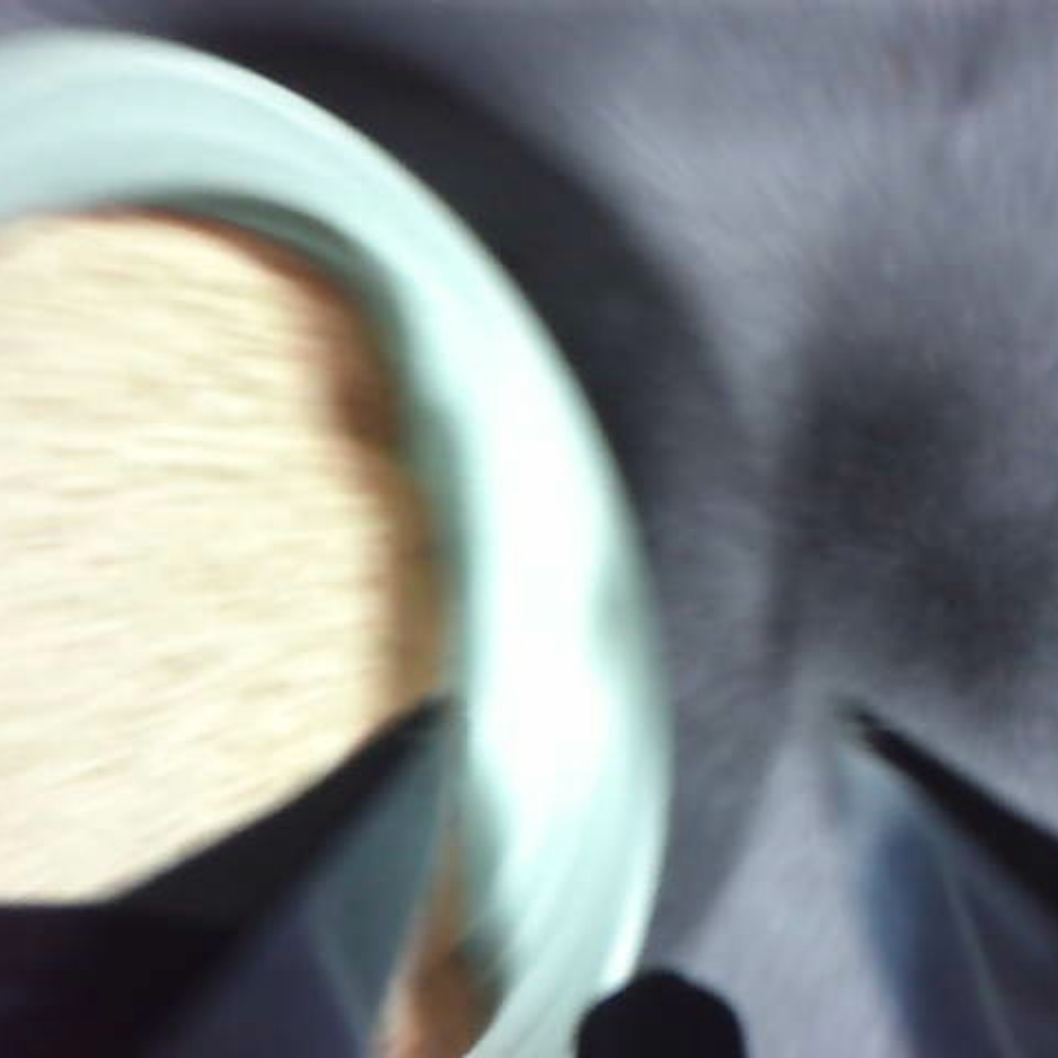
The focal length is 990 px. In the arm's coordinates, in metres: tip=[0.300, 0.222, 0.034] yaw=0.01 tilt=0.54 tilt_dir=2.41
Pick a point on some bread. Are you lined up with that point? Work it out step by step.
Bread: pixel (144, 554)
Spot straight below the gripper: (708, 686)
Offset right in the picture ≈ -0.096 m
Offset up in the picture ≈ 0.019 m
Picture right, in the arm's axes = (cos(yaw), sin(yaw)) = (cos(0.01), sin(0.01)) = (1.000, 0.010)
Picture up, in the arm's axes = (-sin(yaw), cos(yaw)) = (-0.010, 1.000)
Move = offset right * picture right + offset up * picture up = -0.096 * (1.000, 0.010) + 0.019 * (-0.010, 1.000) = (-0.096, 0.018) m
Goal = tip + move = (0.300, 0.222) + (-0.096, 0.018) = (0.204, 0.240) m
Distance to move = sqrt((-0.096)^2 + 0.018^2) = 0.098 m
Lined up (within 0.02 m)? 0.098 >= 0.02, so no
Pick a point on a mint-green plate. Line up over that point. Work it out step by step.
Mint-green plate: pixel (563, 574)
Spot straight below the gripper: (708, 686)
Offset right in the picture ≈ -0.024 m
Offset up in the picture ≈ 0.017 m
Picture right, in the arm's axes = (cos(yaw), sin(yaw)) = (cos(0.01), sin(0.01)) = (1.000, 0.010)
Picture up, in the arm's axes = (-sin(yaw), cos(yaw)) = (-0.010, 1.000)
Move = offset right * picture right + offset up * picture up = -0.024 * (1.000, 0.010) + 0.017 * (-0.010, 1.000) = (-0.024, 0.017) m
Goal = tip + move = (0.300, 0.222) + (-0.024, 0.017) = (0.276, 0.239) m
Distance to move = sqrt((-0.024)^2 + 0.017^2) = 0.029 m
Lined up to begin with (within 0.02 m)? 0.029 >= 0.02, so no
